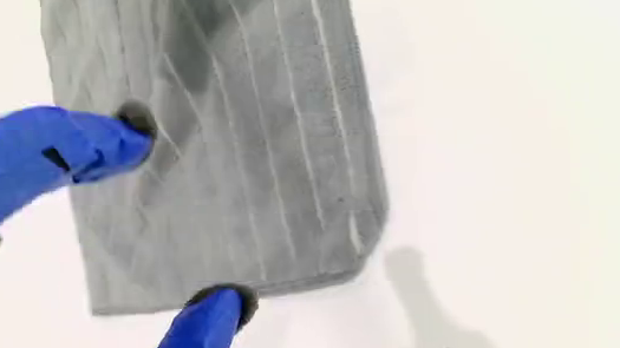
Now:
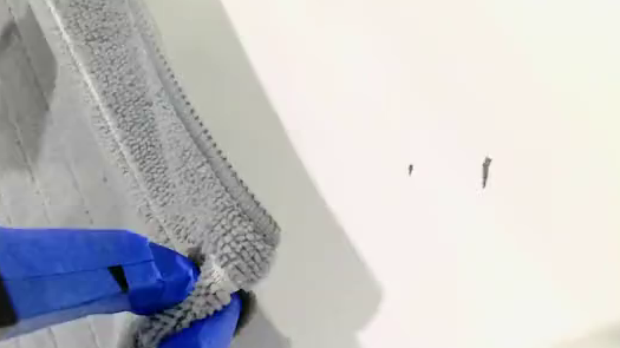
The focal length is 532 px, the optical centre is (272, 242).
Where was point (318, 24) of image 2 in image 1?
out of view
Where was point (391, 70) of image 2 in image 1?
out of view
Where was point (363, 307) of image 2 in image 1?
out of view
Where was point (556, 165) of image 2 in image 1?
out of view
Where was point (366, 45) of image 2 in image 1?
out of view
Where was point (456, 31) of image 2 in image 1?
out of view
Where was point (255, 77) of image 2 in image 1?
out of view
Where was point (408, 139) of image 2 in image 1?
out of view
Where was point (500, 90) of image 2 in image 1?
out of view
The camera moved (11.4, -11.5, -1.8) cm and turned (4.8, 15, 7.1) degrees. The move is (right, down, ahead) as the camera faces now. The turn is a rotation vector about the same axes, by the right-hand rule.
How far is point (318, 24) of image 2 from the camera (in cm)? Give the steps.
Same point in image 1: out of view, so can't triangulate
Depth by eye ≈ 19.1 cm
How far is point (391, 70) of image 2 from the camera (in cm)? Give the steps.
Same point in image 1: out of view, so can't triangulate
Depth by eye ≈ 18.1 cm
